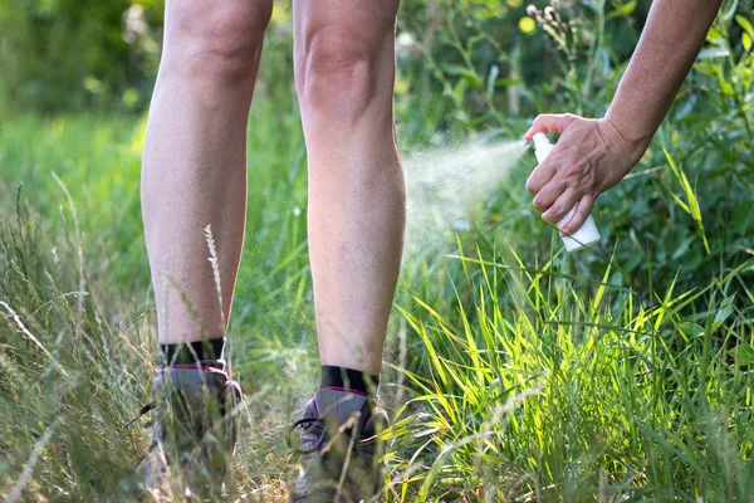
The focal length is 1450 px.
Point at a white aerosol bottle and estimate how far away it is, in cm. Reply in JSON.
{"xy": [588, 225], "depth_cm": 177.4}
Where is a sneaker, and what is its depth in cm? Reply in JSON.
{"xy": [190, 428], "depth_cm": 156.6}
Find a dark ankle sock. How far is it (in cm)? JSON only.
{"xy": [192, 352], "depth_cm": 157.6}
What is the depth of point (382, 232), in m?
1.734
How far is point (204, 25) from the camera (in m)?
1.706
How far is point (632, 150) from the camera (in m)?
1.764
